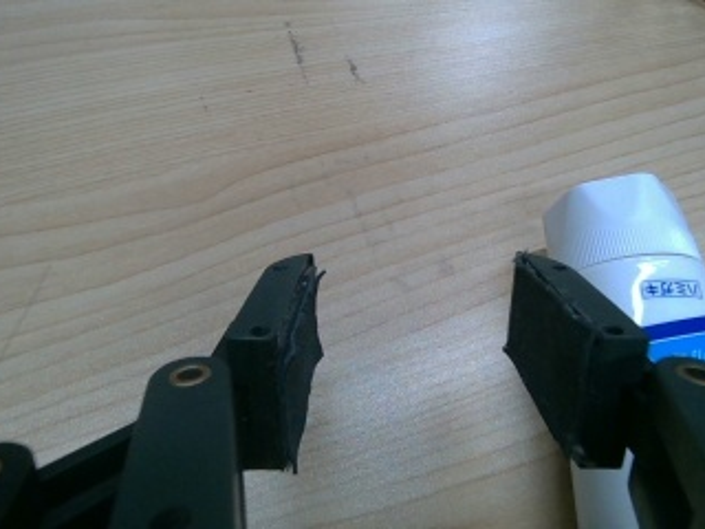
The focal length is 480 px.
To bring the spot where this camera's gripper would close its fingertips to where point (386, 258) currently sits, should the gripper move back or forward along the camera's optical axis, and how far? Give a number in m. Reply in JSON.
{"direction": "forward", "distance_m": 0.045}

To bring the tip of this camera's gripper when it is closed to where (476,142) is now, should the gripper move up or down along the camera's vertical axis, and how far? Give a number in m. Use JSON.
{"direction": "up", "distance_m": 0.055}

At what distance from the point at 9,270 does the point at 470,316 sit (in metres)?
0.147

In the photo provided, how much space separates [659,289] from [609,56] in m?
0.148

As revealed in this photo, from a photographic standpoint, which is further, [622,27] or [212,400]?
[622,27]

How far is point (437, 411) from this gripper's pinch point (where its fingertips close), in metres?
0.041

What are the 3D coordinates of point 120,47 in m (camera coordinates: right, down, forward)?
(-0.100, -0.093, 0.208)

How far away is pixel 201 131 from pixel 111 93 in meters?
0.044

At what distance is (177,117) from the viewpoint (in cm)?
18.8

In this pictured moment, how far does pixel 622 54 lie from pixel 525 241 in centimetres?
11.9

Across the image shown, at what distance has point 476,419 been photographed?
0.133 metres

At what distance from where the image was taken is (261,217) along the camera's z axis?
16.6 cm

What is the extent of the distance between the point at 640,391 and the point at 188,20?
228 millimetres

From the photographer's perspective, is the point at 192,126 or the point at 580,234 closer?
the point at 580,234

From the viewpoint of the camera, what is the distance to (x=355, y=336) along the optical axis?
0.475 feet

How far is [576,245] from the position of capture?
127 mm

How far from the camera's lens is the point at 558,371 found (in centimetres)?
8.0

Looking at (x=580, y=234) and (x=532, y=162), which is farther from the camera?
(x=532, y=162)

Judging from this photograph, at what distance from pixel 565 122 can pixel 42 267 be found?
0.649 ft

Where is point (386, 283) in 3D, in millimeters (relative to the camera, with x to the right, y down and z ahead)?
(11, 6, 154)

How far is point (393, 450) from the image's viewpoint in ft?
0.422

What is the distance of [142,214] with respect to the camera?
0.543 feet

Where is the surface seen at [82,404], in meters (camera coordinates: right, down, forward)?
(-0.075, 0.039, 0.134)

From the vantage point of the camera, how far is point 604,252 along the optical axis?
0.120m

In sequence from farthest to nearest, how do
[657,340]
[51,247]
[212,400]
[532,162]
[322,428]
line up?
[532,162] > [51,247] > [322,428] > [657,340] > [212,400]

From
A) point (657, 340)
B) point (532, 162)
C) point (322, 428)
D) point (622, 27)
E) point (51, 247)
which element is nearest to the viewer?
point (657, 340)

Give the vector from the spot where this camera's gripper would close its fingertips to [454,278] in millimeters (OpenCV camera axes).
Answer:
(20, -3, 42)
